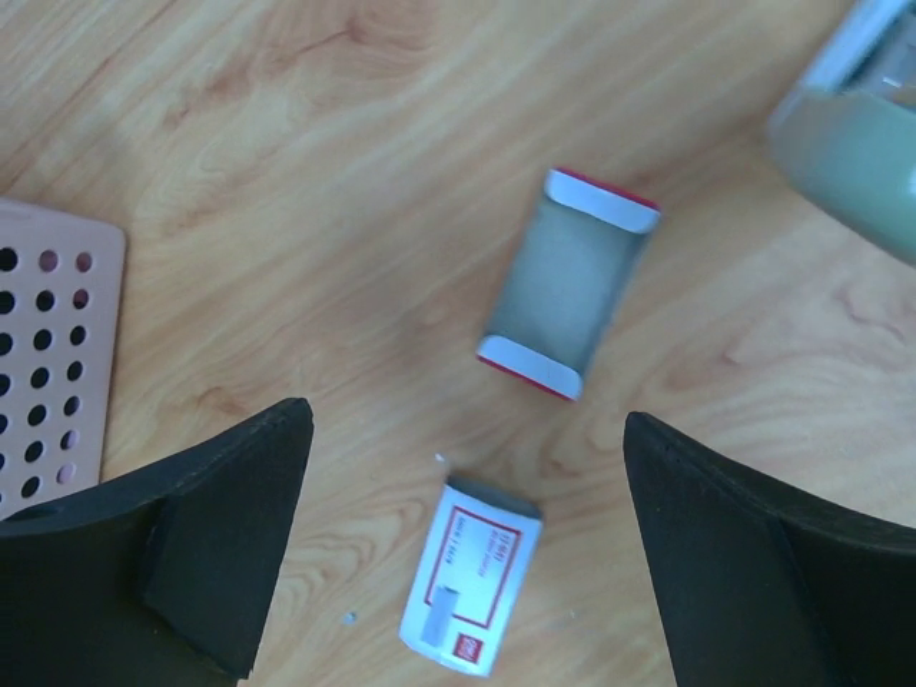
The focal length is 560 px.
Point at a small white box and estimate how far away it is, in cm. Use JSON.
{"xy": [484, 530], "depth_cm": 20.3}
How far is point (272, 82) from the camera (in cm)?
21.9
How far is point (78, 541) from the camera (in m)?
0.06
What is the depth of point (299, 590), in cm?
24.1
